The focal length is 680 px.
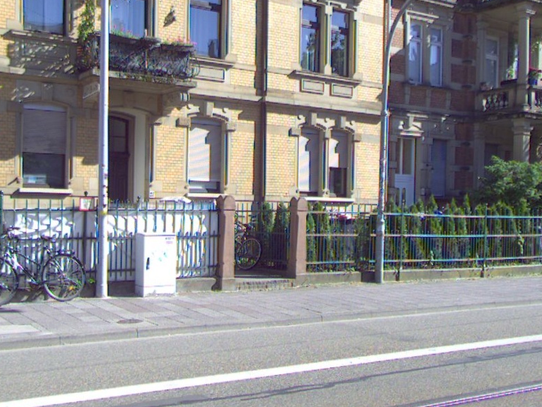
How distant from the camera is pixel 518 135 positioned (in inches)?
950

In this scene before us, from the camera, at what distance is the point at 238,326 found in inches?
343

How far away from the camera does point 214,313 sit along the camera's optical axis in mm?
9285

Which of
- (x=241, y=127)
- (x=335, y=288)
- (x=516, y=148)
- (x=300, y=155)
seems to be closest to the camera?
(x=335, y=288)

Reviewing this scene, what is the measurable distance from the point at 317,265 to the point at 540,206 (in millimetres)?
11425

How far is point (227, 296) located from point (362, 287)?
117 inches

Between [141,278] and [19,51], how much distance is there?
782 cm

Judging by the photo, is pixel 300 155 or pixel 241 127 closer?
pixel 241 127

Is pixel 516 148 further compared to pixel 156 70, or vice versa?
pixel 516 148

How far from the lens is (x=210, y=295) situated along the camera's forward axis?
420 inches

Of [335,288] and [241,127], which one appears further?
[241,127]

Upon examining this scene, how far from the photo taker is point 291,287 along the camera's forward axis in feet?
39.9

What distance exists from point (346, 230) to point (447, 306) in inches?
150

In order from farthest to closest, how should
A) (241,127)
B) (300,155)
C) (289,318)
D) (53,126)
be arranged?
(300,155)
(241,127)
(53,126)
(289,318)

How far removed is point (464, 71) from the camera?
25.3 meters

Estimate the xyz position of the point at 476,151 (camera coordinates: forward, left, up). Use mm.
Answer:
(25545, -7287, 1800)

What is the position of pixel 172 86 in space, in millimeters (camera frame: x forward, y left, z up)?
(17430, 2545, 2896)

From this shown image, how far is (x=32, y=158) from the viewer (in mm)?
19218

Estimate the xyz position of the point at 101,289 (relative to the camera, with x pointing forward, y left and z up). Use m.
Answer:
(10.60, 2.69, -1.32)

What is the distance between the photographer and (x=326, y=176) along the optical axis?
24.5 m

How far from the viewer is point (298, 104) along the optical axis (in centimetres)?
2079

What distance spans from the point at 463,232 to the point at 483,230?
2.62 ft

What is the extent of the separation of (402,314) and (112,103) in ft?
36.9
